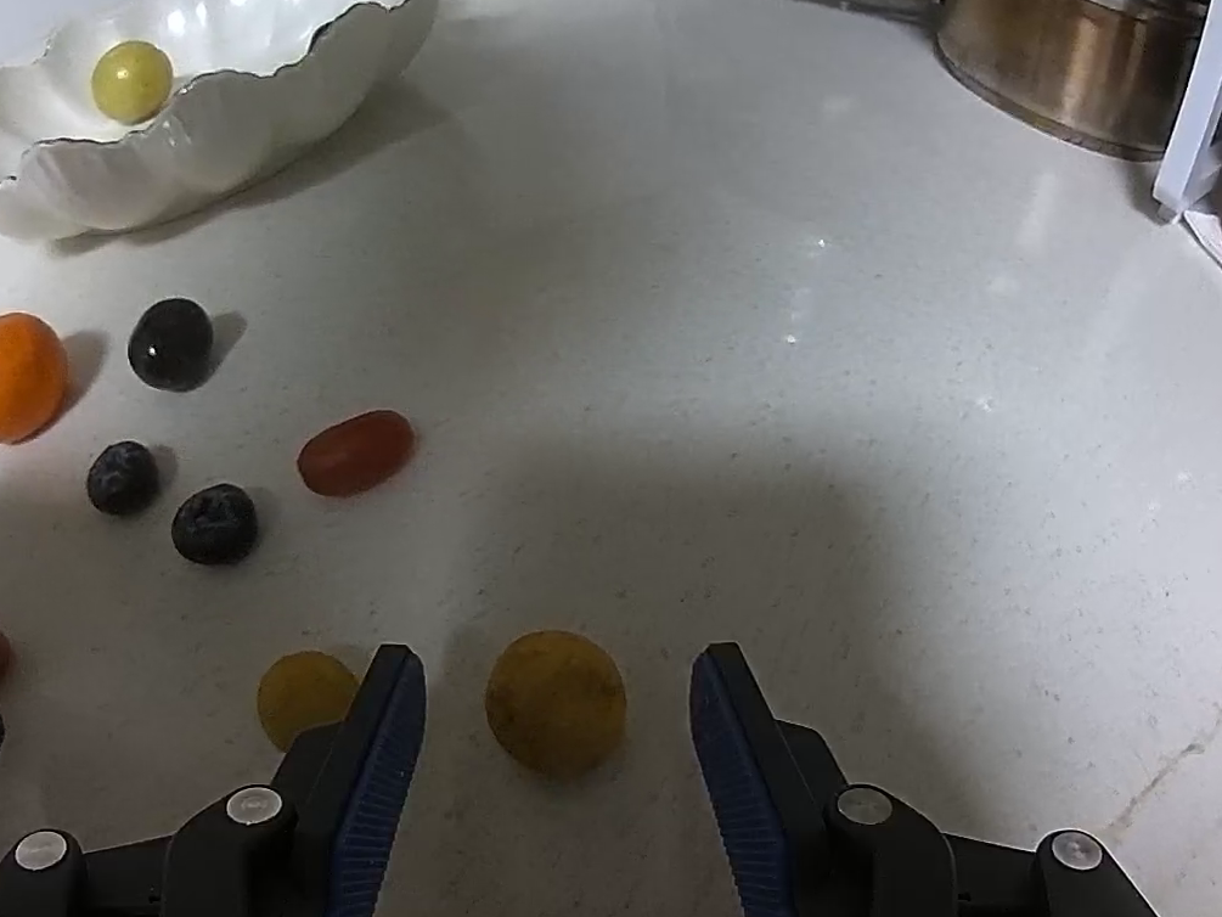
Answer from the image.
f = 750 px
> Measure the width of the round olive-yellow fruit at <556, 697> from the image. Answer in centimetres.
2.6 centimetres
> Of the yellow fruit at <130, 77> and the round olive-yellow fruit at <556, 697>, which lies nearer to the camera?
the round olive-yellow fruit
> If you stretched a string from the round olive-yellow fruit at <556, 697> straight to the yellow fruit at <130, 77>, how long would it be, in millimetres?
387 millimetres
